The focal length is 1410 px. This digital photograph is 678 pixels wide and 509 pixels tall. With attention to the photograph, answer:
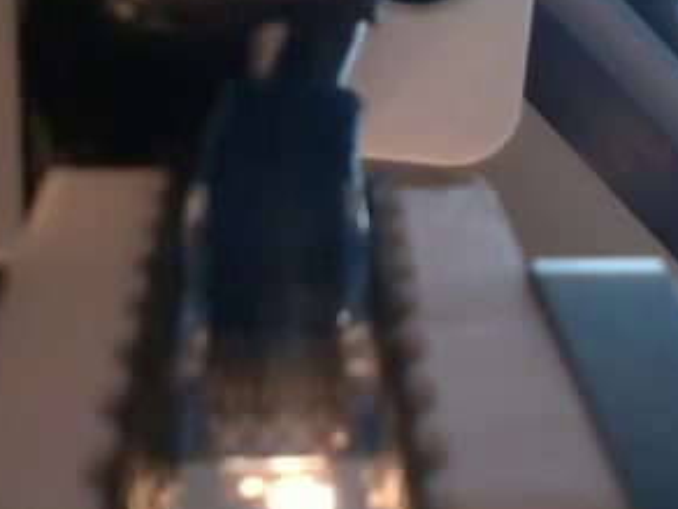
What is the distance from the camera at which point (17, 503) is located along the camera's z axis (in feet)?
0.26

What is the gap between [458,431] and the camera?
87mm

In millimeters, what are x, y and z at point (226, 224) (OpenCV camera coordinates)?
(-10, -3, 119)

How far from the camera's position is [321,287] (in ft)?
0.37

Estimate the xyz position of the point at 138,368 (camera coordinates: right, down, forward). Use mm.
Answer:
(-13, 7, 92)

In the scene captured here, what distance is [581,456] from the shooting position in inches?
3.33

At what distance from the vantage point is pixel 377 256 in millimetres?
116

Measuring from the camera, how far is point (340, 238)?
120mm

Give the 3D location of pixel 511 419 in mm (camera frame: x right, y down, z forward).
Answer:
(11, 10, 88)

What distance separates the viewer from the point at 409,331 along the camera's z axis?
0.10 metres

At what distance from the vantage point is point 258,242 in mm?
117

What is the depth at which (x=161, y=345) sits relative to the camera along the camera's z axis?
100 mm
